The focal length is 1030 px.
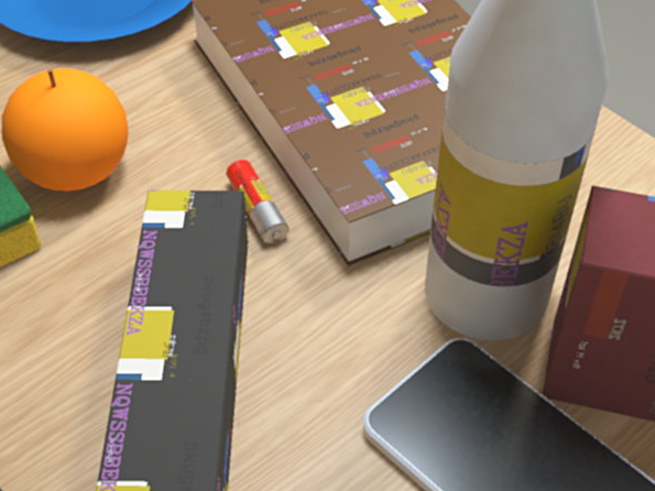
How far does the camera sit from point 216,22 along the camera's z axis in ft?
1.909

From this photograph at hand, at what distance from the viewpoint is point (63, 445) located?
442 millimetres

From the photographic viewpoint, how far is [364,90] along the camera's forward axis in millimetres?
544

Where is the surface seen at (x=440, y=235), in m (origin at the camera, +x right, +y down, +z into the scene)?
(0.049, -0.005, 0.450)

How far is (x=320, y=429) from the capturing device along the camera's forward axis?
0.447m

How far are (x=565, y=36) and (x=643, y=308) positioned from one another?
4.36 inches

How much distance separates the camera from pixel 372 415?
44.2cm

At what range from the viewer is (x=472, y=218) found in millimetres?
423

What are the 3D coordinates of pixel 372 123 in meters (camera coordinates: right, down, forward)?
(0.023, -0.062, 0.527)

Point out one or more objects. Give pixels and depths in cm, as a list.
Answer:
- box [174,392]: 41.5 cm
- battery [258,202]: 51.7 cm
- book [342,84]: 54.7 cm

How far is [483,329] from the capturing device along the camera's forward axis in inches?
18.61

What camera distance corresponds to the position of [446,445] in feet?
1.420

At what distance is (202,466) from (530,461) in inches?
5.39
